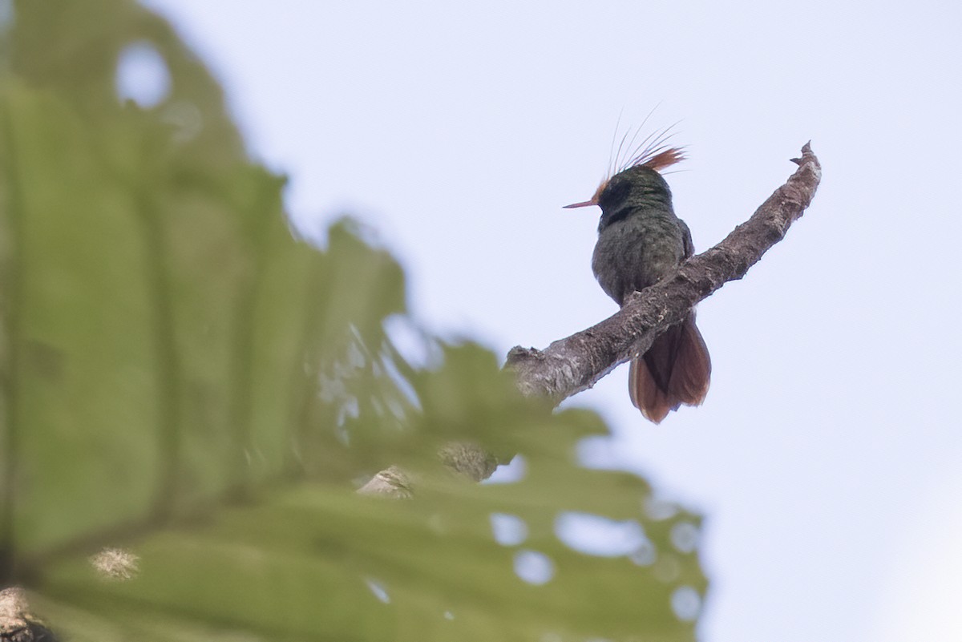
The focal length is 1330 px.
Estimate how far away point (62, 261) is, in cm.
14.1
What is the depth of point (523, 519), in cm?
14.7
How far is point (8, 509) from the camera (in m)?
0.14
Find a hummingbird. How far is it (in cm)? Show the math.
Pixel: (643, 265)
Endpoints: (622, 139), (672, 409)
Size in pixels = sqrt((672 - 622)**2 + (409 - 139)**2) = 275 px
True size ~ 6.9 cm
Depth = focal length * true size / size in pixels = 1330 * 6.9 / 275 = 33.4 cm
